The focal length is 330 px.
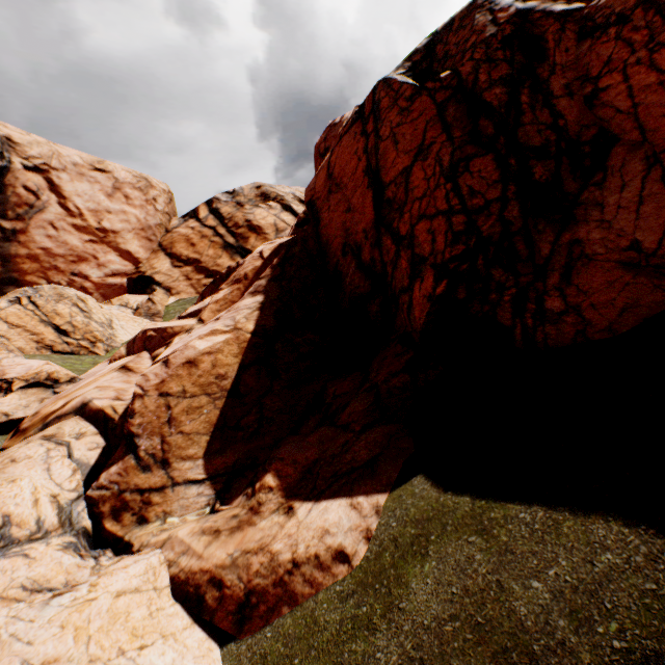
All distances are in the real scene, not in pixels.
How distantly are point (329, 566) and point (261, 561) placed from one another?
1.59m

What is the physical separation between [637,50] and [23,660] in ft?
61.0

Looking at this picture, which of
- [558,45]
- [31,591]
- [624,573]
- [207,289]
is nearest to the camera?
[624,573]

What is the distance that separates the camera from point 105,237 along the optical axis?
34.0 m

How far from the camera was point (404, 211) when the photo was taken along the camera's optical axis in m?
11.7

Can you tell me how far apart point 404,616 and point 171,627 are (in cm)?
491

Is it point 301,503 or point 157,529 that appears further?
point 157,529

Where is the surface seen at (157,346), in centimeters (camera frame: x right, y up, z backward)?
(-948, -76, -1800)

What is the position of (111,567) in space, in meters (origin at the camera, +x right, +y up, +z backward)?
(-5.24, -5.59, -7.89)

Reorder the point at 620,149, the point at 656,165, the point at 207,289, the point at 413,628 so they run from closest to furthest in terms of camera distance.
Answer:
the point at 413,628, the point at 656,165, the point at 620,149, the point at 207,289

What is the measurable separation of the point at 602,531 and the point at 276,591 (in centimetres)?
609

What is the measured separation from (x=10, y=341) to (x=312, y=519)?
22.8 meters

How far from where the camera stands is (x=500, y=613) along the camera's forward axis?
4926mm

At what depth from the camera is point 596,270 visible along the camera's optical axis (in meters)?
8.66

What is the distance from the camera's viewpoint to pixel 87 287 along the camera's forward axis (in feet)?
107

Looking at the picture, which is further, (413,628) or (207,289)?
(207,289)

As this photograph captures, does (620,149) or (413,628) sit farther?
(620,149)

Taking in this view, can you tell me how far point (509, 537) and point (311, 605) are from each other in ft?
13.3

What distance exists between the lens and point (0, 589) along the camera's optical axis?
24.0 ft

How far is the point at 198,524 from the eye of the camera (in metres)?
8.65

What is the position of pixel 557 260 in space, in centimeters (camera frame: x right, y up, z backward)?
(626, 201, -925)

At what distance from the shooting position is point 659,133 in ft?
28.3

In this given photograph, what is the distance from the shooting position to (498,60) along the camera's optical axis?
10.4 m
